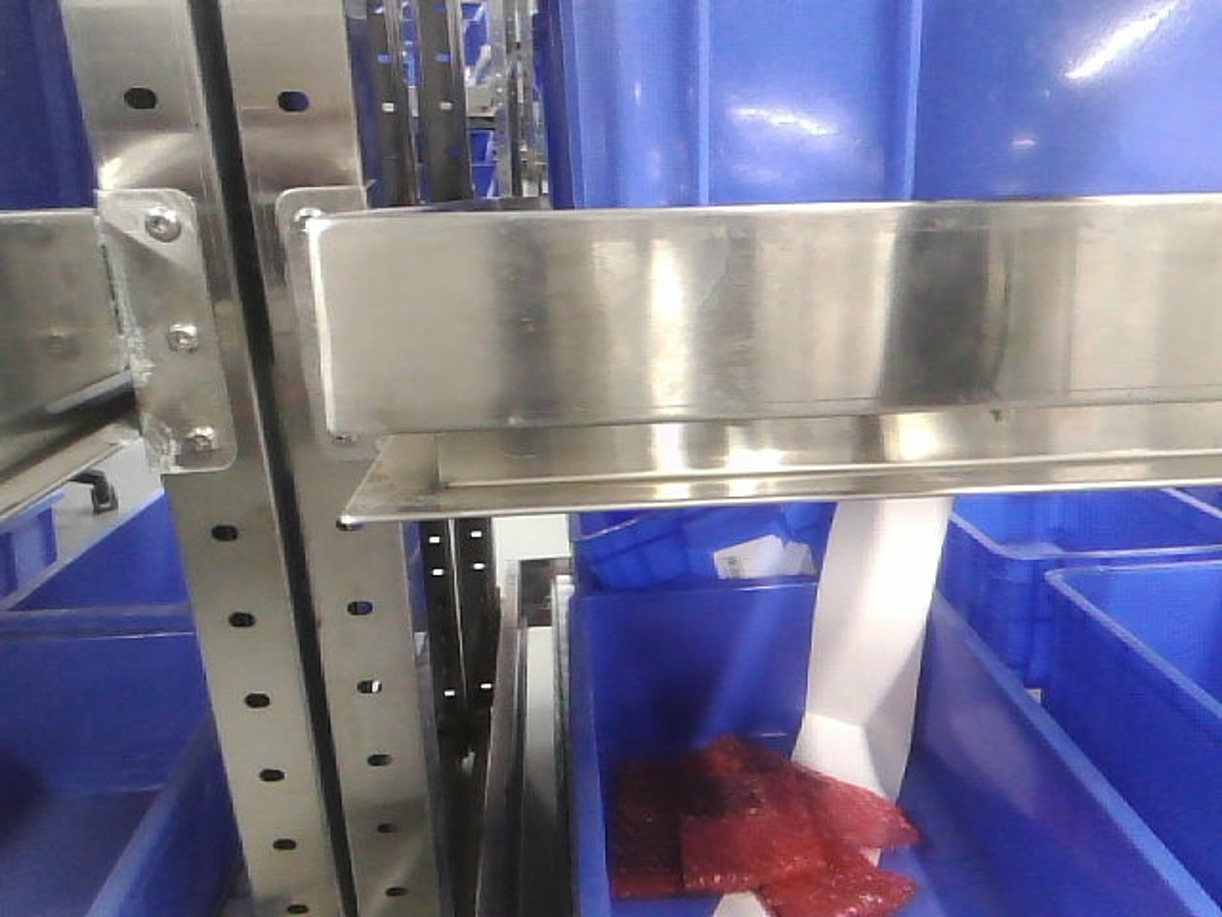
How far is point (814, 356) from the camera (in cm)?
30.9
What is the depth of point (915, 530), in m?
0.897
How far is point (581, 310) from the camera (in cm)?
30.2
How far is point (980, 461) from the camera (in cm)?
35.6
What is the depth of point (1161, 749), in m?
0.810
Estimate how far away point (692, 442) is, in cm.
34.7
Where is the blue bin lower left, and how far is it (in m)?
(111, 755), 0.913 m
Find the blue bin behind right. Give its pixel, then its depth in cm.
(997, 562), 103.7 cm
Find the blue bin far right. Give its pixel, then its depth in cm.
(1133, 652), 83.3 cm
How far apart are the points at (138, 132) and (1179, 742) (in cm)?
86.1
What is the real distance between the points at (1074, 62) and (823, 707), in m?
0.745
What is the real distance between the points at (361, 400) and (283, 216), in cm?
15.0
